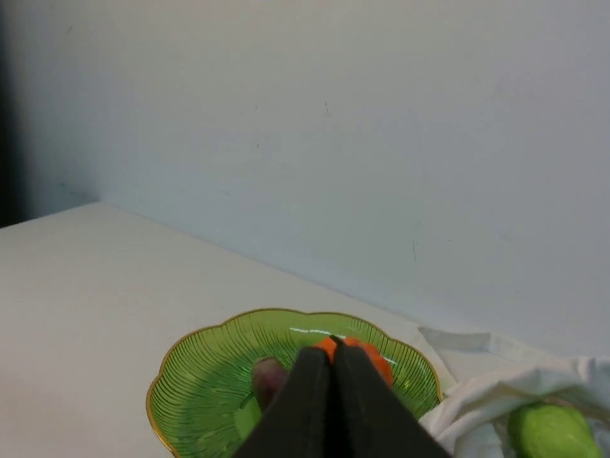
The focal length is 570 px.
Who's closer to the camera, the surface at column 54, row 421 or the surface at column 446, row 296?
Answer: The surface at column 54, row 421
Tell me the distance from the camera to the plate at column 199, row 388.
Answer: 45.3 cm
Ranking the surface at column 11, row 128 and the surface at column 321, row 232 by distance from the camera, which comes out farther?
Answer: The surface at column 11, row 128
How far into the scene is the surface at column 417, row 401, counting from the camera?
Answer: 45.9 cm
